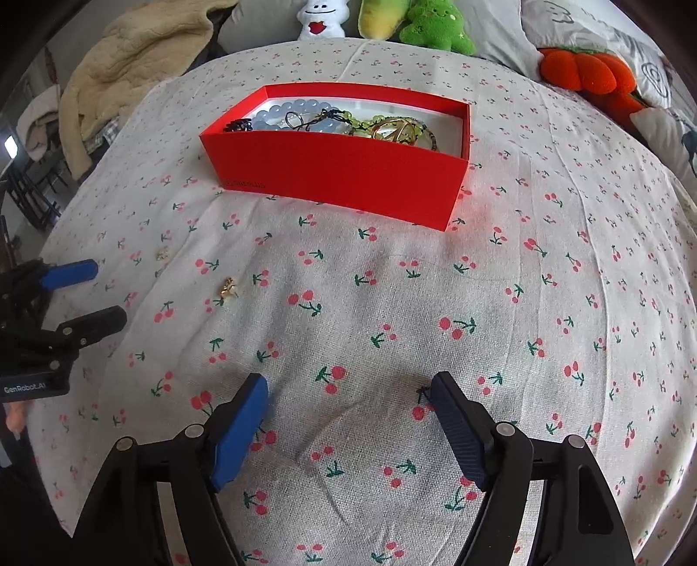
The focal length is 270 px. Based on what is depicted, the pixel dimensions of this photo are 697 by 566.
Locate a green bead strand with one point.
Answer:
(378, 119)

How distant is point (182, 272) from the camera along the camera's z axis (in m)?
0.151

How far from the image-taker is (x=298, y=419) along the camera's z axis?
10.7cm

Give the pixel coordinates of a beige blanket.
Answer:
[139, 56]

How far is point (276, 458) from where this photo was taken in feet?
0.312

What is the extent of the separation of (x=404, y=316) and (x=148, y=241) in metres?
0.194

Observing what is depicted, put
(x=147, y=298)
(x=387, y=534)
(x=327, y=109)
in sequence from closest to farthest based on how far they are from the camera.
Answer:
(x=387, y=534) → (x=147, y=298) → (x=327, y=109)

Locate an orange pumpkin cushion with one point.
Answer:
(583, 74)

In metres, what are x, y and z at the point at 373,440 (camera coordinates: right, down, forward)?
(0.010, 0.055, 0.100)

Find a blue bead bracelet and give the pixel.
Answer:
(279, 117)

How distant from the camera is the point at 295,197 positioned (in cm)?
17.4

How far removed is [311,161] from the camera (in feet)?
0.462

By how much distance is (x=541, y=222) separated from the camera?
0.156m

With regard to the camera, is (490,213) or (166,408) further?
(490,213)

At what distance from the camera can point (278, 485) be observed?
0.287 feet

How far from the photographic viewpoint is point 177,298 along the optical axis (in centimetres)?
14.2

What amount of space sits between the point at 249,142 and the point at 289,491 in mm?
188

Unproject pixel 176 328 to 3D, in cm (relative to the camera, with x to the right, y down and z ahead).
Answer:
(-10.0, 1.3, 13.2)

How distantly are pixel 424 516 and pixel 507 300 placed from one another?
115 mm

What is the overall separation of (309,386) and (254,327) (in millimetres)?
44

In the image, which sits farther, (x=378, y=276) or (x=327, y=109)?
(x=327, y=109)

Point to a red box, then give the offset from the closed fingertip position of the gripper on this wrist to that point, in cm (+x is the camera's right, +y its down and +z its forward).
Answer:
(340, 167), offset (-0.7, -11.6, 1.1)
